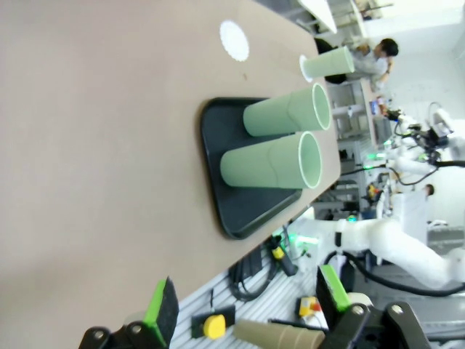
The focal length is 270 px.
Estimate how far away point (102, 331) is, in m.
0.084
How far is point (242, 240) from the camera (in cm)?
50.2
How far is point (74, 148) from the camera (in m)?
0.273
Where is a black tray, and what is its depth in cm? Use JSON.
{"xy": [244, 209], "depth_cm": 51.3}
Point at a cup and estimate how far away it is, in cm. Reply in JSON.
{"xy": [286, 161], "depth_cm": 36.8}
